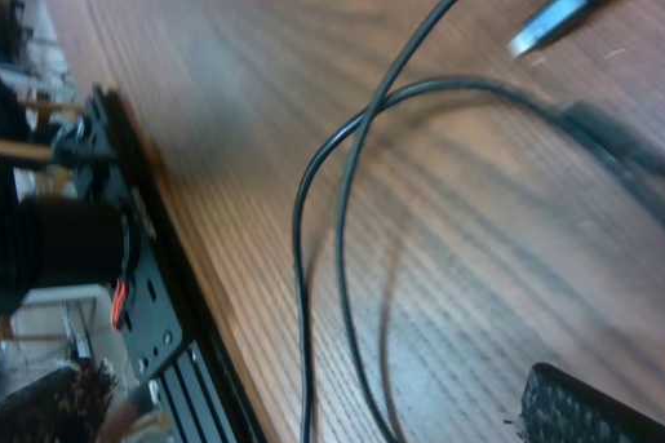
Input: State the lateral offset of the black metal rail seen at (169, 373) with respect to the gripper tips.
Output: 102mm left
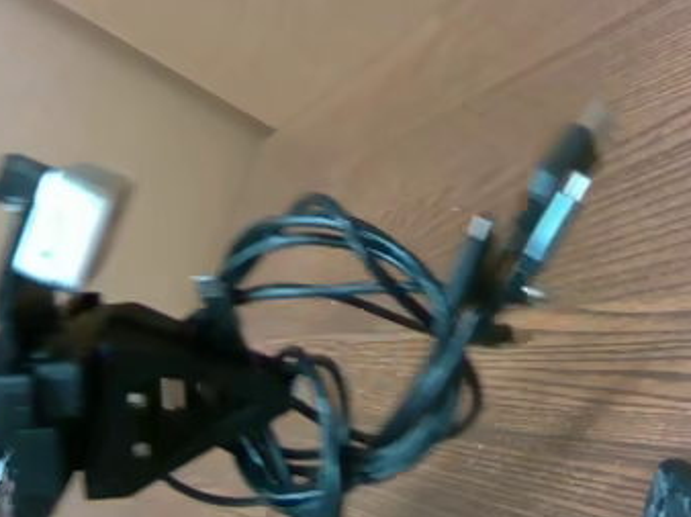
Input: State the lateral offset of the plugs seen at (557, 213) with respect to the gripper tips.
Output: 66mm right
